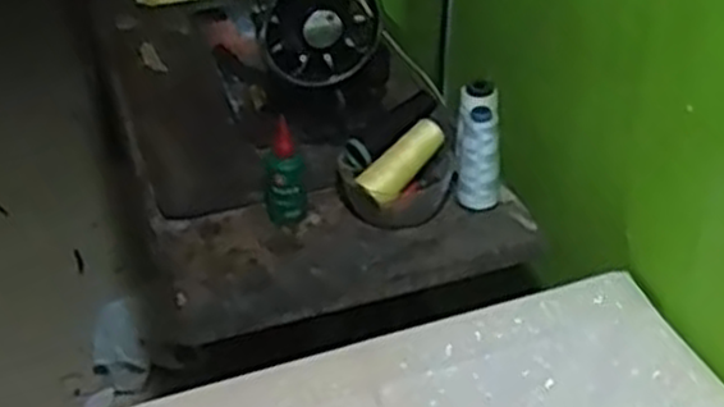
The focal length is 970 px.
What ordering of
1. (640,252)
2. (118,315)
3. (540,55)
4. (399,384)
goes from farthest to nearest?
1. (118,315)
2. (540,55)
3. (640,252)
4. (399,384)

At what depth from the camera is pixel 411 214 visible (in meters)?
1.006

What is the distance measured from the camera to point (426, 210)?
3.311ft

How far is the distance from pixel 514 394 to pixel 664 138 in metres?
0.256

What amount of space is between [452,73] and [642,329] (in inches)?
16.57

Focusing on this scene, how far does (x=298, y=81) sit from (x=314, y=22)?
3.11 inches

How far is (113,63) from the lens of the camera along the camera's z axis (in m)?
1.293

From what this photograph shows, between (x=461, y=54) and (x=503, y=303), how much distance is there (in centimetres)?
35.4

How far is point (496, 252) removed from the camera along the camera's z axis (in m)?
0.999

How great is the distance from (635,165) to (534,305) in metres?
0.161

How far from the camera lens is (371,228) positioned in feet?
3.268

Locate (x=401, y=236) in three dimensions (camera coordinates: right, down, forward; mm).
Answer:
(40, 33, 991)

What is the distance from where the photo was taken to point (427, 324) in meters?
0.871

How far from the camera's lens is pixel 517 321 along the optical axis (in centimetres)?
87.7

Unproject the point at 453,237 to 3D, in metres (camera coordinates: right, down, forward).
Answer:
(0.095, 0.035, 1.001)

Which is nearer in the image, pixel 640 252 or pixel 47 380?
pixel 640 252

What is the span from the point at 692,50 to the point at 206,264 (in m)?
0.494

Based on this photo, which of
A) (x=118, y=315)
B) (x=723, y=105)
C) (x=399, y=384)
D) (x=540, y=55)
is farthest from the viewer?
(x=118, y=315)

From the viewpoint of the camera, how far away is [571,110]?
990 mm

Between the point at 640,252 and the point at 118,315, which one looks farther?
the point at 118,315

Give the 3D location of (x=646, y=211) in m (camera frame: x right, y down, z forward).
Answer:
(0.268, 0.008, 0.907)

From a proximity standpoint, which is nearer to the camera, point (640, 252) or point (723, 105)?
point (723, 105)

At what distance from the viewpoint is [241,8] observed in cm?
135.6
